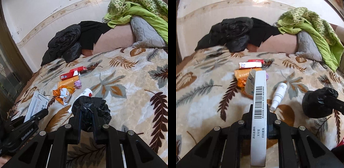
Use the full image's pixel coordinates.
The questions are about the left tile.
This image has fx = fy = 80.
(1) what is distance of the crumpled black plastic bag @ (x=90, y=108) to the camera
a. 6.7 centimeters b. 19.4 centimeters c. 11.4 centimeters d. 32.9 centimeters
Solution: c
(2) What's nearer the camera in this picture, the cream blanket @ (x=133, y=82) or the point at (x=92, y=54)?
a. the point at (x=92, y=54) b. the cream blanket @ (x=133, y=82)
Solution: b
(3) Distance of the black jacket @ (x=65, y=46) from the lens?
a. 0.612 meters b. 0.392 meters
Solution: a
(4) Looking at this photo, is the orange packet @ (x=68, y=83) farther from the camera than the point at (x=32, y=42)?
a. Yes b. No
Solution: b
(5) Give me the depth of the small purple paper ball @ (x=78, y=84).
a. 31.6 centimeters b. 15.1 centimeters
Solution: a
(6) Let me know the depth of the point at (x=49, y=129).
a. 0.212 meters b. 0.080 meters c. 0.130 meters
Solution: a
